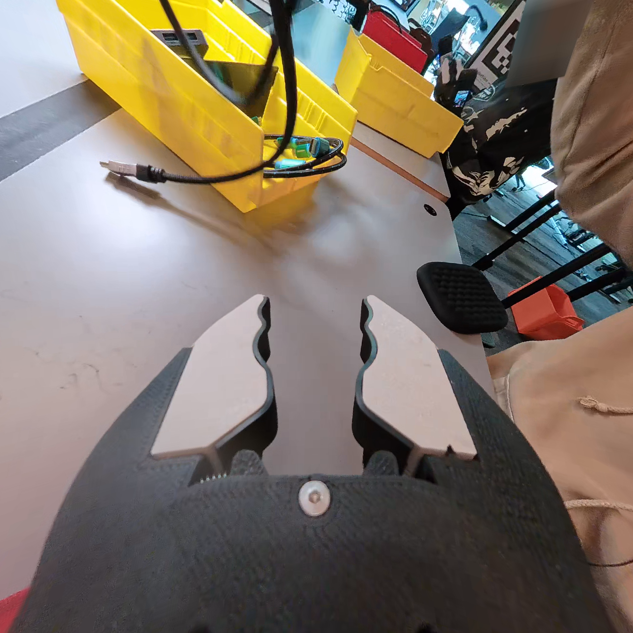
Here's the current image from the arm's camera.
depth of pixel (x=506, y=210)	352 centimetres
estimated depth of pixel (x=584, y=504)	26 centimetres
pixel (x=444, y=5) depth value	370 centimetres
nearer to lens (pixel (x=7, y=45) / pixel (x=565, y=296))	pixel (x=7, y=45)
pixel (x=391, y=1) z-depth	253 centimetres
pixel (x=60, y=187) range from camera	24 centimetres
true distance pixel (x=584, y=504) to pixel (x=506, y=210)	427 centimetres
